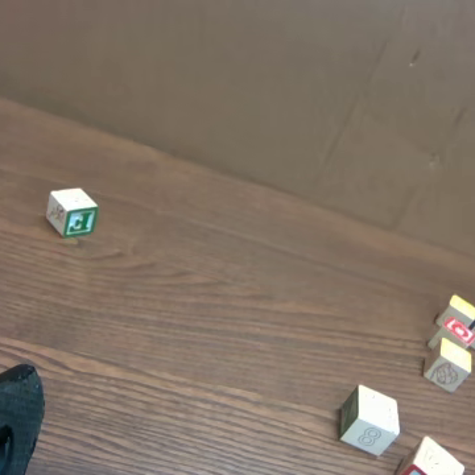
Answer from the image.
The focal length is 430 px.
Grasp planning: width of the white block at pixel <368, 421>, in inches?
About 1.7 in across.

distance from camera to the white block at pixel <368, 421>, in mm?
286 mm from the camera.

